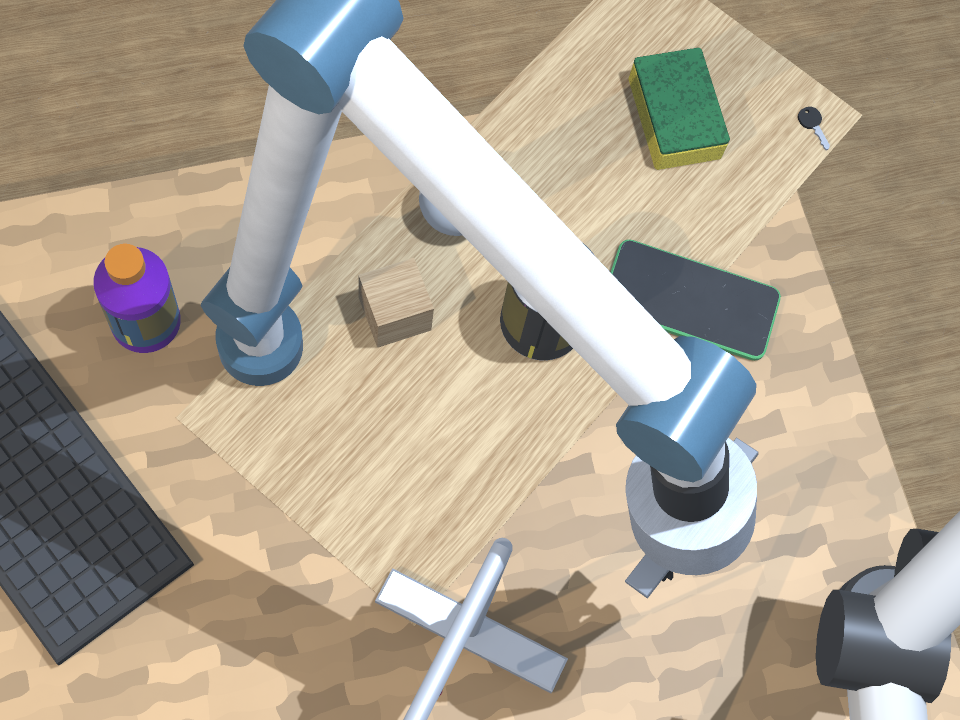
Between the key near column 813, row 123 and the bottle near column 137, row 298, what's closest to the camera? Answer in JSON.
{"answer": "bottle"}
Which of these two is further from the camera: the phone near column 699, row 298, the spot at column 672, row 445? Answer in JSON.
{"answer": "phone near column 699, row 298"}
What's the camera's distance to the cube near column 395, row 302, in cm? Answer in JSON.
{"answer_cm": 126}
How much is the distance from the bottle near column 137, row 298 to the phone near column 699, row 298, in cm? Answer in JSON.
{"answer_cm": 49}
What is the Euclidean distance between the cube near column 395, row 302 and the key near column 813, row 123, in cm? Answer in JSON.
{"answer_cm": 45}
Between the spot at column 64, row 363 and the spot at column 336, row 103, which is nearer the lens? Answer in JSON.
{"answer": "spot at column 336, row 103"}
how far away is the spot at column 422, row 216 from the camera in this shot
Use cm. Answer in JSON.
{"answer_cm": 134}
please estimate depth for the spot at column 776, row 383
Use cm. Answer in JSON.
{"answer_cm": 131}
